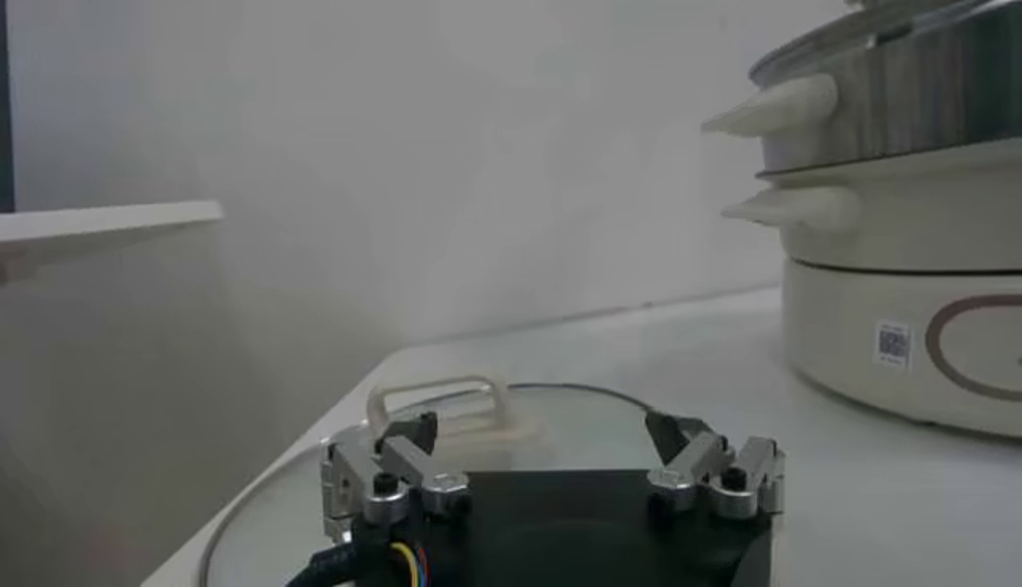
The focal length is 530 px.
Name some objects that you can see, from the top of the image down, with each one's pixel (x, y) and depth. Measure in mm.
- white electric cooker: [890, 133], 251 mm
- white shelf: [27, 240], 352 mm
- glass pot lid: [275, 528], 312 mm

